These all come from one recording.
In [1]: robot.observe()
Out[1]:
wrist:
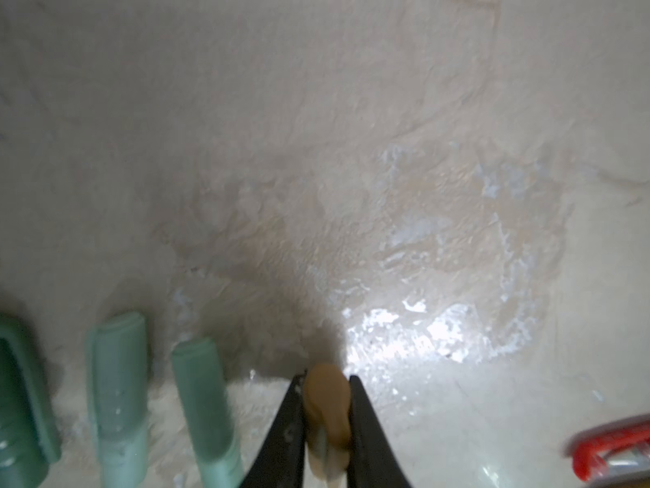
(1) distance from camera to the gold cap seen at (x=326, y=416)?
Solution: 7.1cm
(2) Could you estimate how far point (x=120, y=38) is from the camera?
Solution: 7.0cm
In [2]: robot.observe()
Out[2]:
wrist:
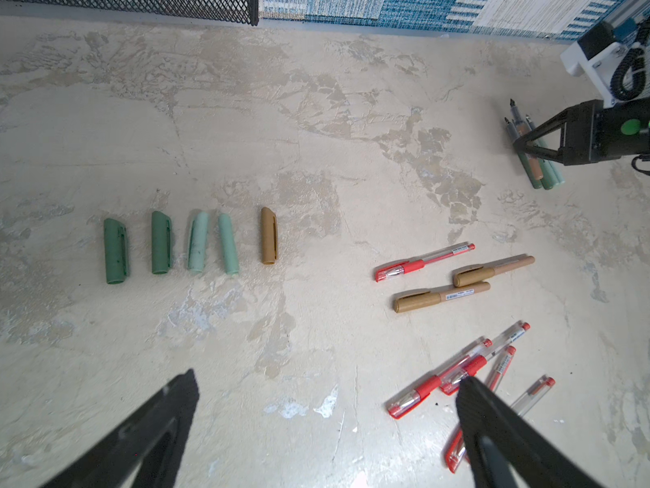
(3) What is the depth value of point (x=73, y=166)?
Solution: 27.3cm
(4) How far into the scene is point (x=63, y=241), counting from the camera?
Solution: 25.3cm
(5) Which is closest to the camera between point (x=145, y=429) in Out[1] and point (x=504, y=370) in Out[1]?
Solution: point (x=145, y=429) in Out[1]
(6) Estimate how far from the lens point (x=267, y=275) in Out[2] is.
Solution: 29.0cm
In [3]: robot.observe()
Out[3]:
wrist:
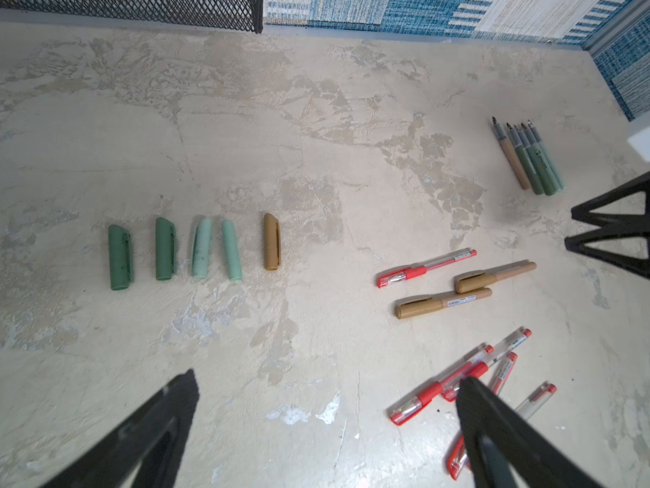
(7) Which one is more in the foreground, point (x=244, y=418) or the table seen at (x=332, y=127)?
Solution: point (x=244, y=418)
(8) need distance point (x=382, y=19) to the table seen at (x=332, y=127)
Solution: 24.7cm
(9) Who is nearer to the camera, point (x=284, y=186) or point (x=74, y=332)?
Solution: point (x=74, y=332)
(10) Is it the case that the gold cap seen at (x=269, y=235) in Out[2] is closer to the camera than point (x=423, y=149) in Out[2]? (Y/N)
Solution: Y
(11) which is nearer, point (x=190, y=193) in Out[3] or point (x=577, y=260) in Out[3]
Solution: point (x=190, y=193) in Out[3]
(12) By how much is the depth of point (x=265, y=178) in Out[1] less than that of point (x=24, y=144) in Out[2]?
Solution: 18.3cm
